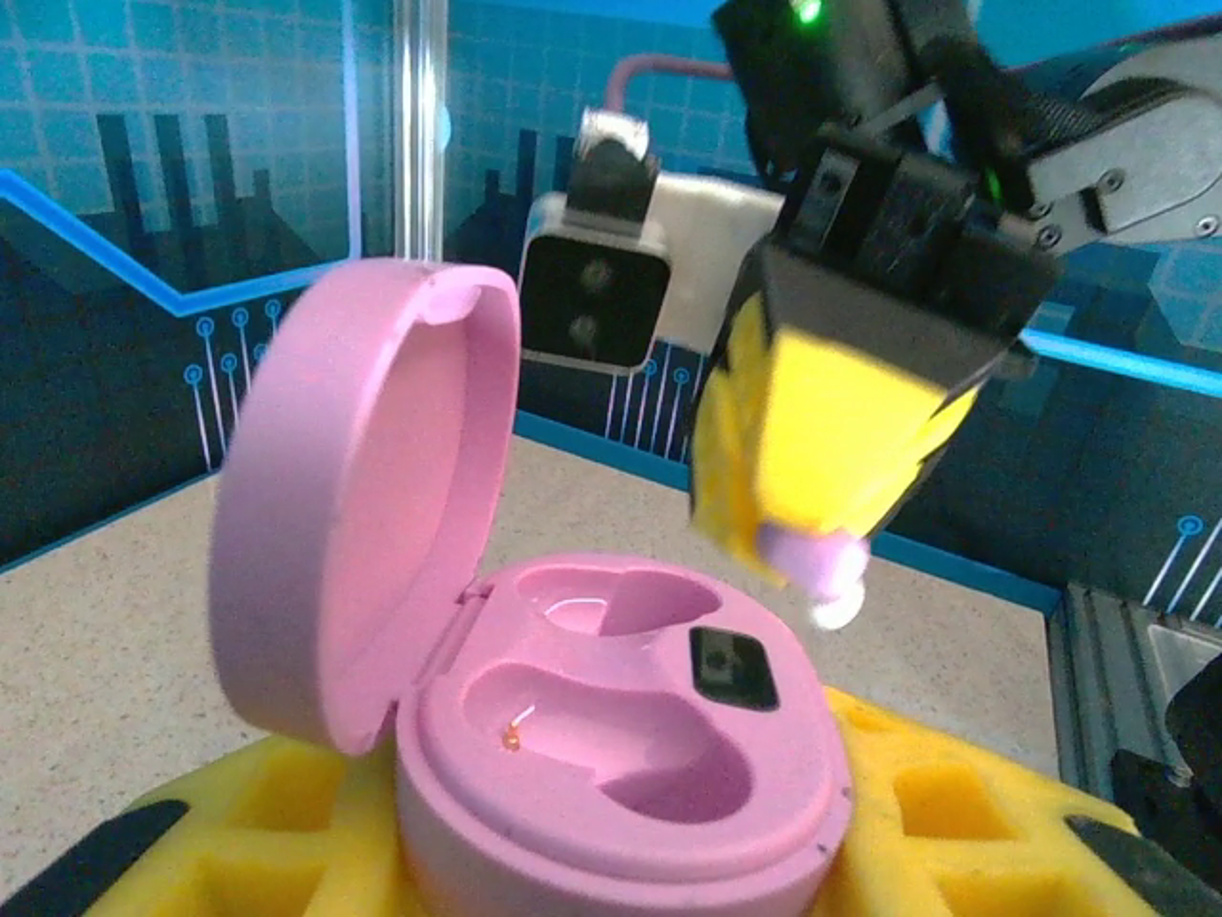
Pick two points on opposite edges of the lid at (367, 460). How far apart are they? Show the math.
Actual span ≈ 3.7 cm
Opposite edges: (287, 735), (425, 264)
Apparent span = √((425 - 287)² + (735 - 264)²) = 491 px
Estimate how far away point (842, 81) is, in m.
0.229
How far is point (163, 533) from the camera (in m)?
0.584
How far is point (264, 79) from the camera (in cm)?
62.4
